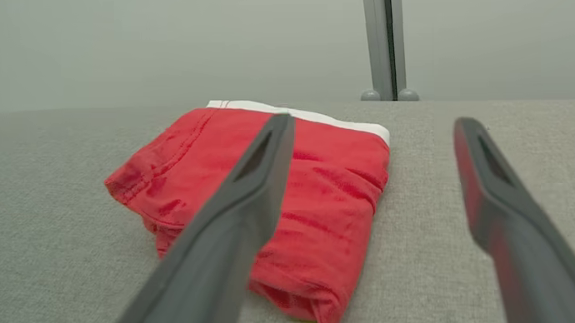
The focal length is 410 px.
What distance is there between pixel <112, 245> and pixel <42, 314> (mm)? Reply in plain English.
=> distance from pixel <112, 245> to pixel <42, 314> is roughly 53mm
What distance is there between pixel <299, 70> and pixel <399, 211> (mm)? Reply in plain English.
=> distance from pixel <299, 70> to pixel <399, 211> is roughly 528mm
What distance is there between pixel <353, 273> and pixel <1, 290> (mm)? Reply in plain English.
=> distance from pixel <353, 273> to pixel <1, 290> is roughly 231mm
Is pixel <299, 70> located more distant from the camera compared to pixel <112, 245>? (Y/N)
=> Y
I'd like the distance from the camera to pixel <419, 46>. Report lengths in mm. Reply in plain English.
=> The camera is separated from pixel <419, 46> by 652mm.
